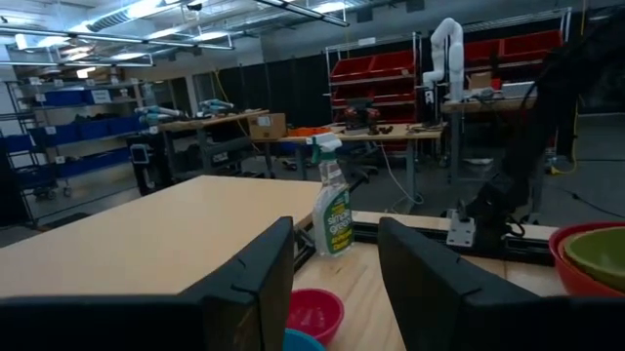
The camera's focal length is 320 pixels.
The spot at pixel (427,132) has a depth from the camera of 8 feet.
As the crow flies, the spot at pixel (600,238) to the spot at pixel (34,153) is 17 feet.
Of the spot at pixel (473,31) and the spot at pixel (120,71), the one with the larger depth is the spot at pixel (120,71).
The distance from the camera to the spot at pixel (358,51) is 13 feet.
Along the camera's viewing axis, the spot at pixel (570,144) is 10 feet out.
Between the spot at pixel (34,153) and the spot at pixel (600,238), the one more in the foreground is the spot at pixel (600,238).
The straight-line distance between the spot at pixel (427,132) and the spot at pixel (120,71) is 17 feet.
